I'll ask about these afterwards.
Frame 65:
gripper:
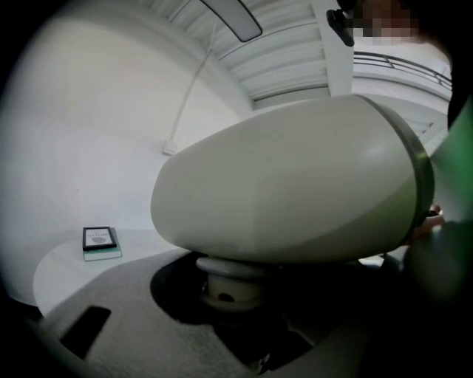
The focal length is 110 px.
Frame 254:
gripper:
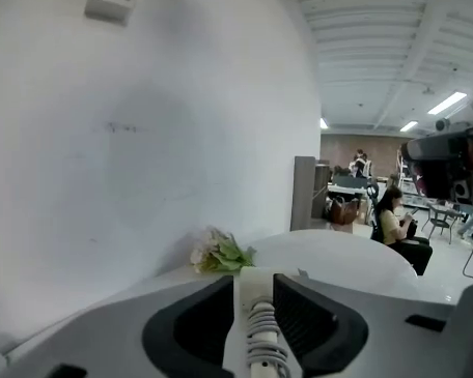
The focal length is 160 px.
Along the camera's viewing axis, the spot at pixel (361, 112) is three hundred forty-five centimetres out.
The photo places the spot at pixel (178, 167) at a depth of thirty-six centimetres.
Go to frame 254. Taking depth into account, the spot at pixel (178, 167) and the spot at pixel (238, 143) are twenty-four centimetres apart.
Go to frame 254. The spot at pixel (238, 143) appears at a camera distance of fifty-three centimetres.
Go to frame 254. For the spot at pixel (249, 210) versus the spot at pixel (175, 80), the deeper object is the spot at pixel (249, 210).
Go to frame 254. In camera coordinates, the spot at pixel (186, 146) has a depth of thirty-seven centimetres.
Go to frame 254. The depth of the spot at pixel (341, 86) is two hundred fifty-five centimetres.
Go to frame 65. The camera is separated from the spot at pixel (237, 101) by one hundred twenty-four centimetres.
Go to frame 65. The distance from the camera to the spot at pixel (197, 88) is seventy-eight centimetres.
